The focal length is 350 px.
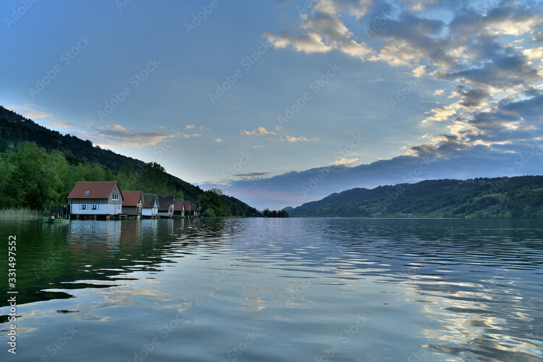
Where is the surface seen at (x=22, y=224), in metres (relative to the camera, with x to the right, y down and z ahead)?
(-36.58, 6.38, 51.75)

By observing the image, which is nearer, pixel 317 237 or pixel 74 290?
pixel 74 290

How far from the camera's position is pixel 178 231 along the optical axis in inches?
1877

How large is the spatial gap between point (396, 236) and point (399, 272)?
1103 inches

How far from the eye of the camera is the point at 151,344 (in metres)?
6.66

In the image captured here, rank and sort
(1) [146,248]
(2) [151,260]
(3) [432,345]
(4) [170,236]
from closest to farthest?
(3) [432,345]
(2) [151,260]
(1) [146,248]
(4) [170,236]

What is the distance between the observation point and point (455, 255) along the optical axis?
2294 centimetres

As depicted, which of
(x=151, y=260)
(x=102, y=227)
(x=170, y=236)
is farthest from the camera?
(x=102, y=227)

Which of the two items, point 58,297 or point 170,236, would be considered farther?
point 170,236

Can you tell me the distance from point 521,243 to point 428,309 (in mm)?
29808

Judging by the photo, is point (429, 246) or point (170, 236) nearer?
point (429, 246)

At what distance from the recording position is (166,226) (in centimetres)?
6109

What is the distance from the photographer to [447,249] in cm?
2677

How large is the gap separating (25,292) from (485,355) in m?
12.0

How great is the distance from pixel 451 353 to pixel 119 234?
36.3 meters

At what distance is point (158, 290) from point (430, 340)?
320 inches

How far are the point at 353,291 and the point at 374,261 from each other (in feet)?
28.3

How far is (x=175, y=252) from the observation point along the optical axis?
22844 millimetres

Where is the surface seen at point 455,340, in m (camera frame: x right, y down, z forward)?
(3.78, 3.26, 7.22)

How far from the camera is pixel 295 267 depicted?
17188 millimetres

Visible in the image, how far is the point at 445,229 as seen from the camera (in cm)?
6169

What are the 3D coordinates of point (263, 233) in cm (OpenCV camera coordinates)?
(-106, 708, 4734)

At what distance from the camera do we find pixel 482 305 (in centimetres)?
1020
